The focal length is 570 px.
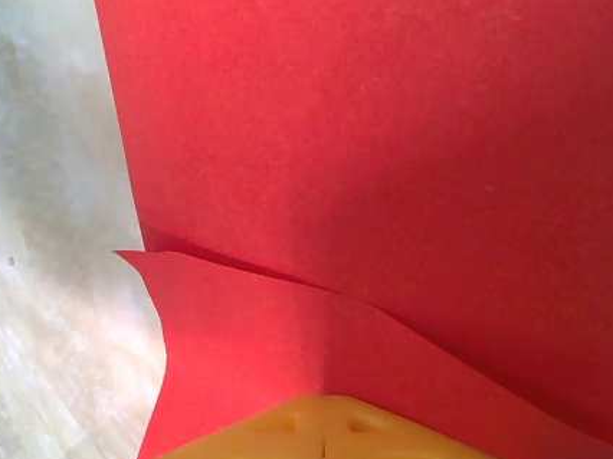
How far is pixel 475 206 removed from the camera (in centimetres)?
6.3

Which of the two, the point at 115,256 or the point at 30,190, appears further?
the point at 30,190

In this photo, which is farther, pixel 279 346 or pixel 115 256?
pixel 115 256

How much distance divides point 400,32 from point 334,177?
0.83 inches

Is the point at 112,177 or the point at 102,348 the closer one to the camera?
the point at 112,177

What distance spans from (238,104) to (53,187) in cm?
7.8

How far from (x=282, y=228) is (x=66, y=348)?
11.2 cm

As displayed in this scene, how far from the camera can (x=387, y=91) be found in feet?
0.212

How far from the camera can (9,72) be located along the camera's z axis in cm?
13.6

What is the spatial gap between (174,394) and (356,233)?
0.225 feet

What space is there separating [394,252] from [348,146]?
0.048 ft

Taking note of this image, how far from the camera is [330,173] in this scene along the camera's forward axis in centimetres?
7.5

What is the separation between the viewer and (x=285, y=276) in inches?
3.46

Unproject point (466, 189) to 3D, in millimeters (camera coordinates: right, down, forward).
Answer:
(18, -5, 62)

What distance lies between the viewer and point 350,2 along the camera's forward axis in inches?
2.52

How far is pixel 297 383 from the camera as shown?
9.3 cm

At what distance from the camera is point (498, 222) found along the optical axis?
0.061 meters

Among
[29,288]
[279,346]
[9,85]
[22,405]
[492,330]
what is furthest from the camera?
[22,405]

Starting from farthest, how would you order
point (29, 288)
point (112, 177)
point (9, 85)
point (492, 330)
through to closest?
point (29, 288) > point (9, 85) > point (112, 177) > point (492, 330)

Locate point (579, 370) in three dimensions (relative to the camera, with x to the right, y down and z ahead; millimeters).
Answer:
(30, 15, 61)

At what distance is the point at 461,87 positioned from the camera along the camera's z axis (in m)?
0.058

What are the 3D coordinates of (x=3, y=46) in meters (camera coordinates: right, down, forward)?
(-0.072, -0.043, 0.134)
